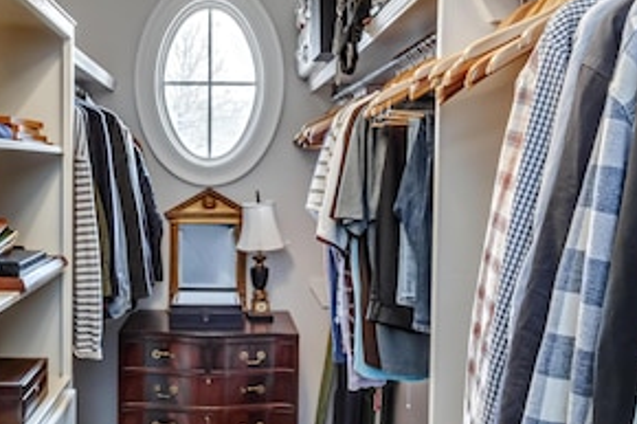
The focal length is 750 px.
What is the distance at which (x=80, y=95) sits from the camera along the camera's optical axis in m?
2.49

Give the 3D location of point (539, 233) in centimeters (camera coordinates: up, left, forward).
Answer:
(-2, -18, 65)

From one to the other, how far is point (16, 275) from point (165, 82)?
1907 millimetres

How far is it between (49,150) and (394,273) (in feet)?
2.89

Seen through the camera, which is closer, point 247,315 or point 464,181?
point 464,181

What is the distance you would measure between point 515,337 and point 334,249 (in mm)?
1313

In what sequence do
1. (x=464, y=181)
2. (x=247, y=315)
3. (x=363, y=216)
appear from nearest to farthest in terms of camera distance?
(x=464, y=181) → (x=363, y=216) → (x=247, y=315)

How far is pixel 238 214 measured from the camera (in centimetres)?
331

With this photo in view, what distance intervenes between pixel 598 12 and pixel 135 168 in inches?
87.5

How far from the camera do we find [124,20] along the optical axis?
3272 mm

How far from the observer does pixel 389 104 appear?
1572 millimetres

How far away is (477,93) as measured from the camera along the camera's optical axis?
137 cm

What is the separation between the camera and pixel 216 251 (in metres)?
3.32

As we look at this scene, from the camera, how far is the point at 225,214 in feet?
10.9

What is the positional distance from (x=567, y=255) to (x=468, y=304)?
81 centimetres

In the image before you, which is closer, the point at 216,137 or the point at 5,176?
the point at 5,176

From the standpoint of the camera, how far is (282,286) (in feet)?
11.1

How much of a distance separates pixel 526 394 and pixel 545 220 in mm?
146

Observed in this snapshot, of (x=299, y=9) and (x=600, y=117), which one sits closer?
(x=600, y=117)

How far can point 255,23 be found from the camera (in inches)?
132

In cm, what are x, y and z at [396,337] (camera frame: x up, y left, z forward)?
(-29, -17, 179)

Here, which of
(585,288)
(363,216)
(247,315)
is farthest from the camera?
(247,315)

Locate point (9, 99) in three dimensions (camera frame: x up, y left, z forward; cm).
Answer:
(30, 83, 194)
